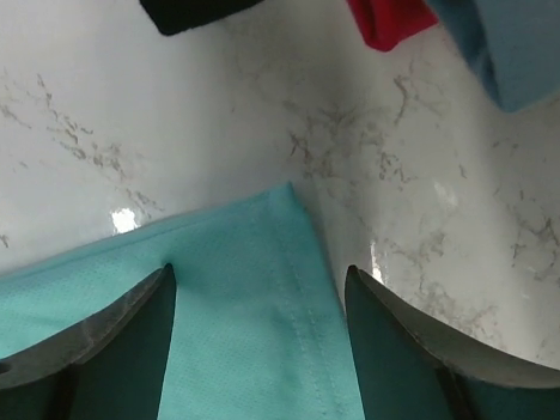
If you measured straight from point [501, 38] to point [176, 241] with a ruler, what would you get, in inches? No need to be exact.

Roughly 4 in.

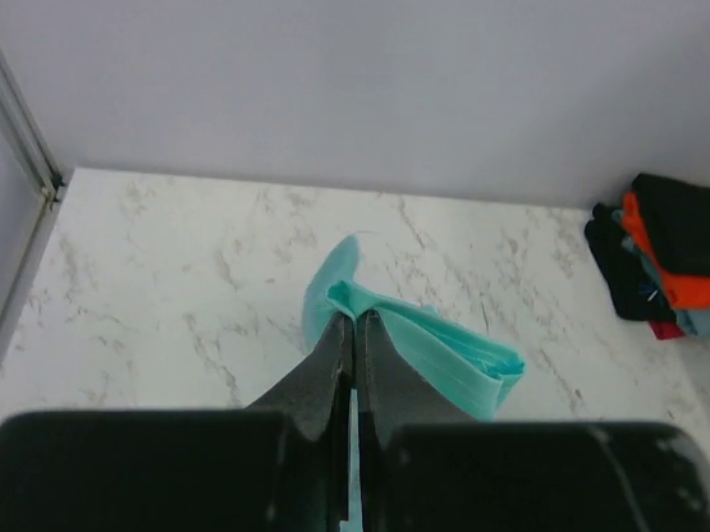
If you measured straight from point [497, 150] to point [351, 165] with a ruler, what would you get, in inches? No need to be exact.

Roughly 8 in.

